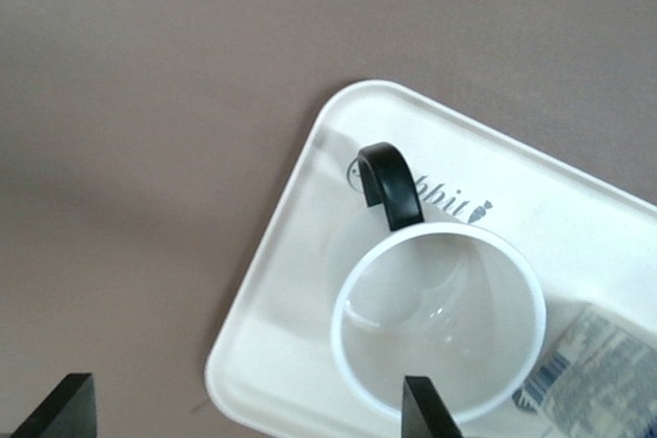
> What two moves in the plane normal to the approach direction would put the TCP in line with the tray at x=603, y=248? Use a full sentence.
Before approaching the tray, the arm must first move 0.203 m right and 0.024 m up.
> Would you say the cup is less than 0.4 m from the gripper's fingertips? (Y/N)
Y
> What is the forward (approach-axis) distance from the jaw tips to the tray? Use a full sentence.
In the pointing direction, the distance still to close between the jaws and the tray is 0.150 m.
